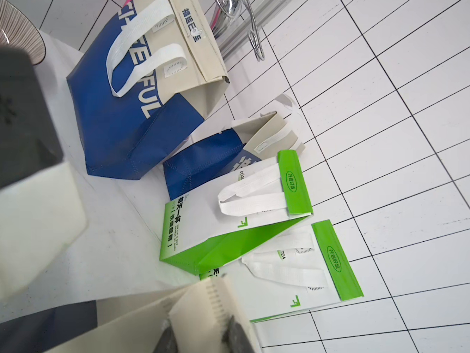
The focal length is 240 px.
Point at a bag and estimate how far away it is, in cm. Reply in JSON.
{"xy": [144, 102], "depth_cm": 31.3}
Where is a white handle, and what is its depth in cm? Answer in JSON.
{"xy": [156, 15], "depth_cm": 32.2}
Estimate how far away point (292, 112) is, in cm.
58.3
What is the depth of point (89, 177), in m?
0.393
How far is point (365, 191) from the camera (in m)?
0.489
